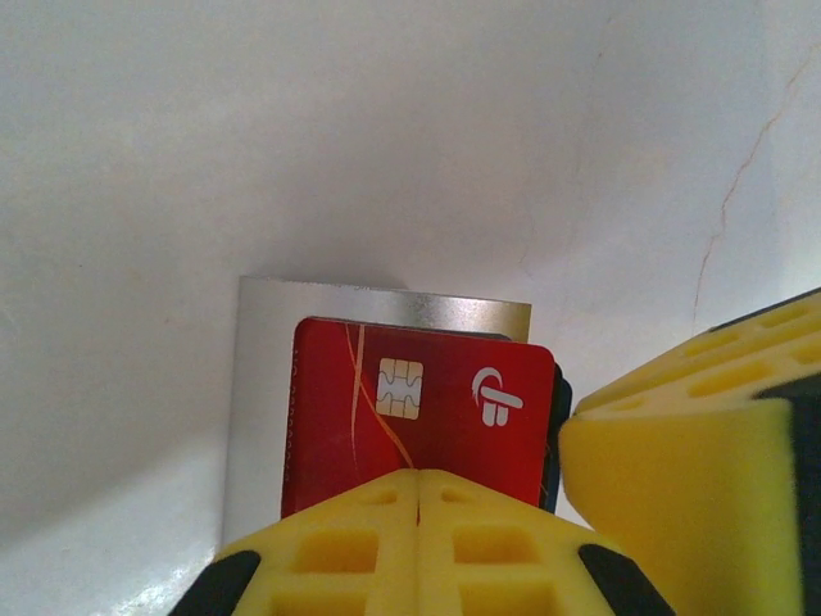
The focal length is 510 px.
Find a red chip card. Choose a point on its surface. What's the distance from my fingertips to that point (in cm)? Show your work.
Where the fingertips would meet: pixel (419, 495), depth ~ 9.4 cm
Red chip card: pixel (386, 398), depth ~ 8.9 cm
Forward = object depth - fingertip depth = 8.9 - 9.4 = -0.5 cm
Right of the fingertips ~ -0.6 cm
Down from the fingertips ~ -1.9 cm
Straight-line distance = sqrt(forward**2 + right**2 + down**2) = sqrt((-0.5)**2 + (-0.6)**2 + (-1.9)**2) = 2.1 cm
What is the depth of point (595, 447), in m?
0.074
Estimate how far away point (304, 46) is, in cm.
11.1
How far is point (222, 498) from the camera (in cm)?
11.2
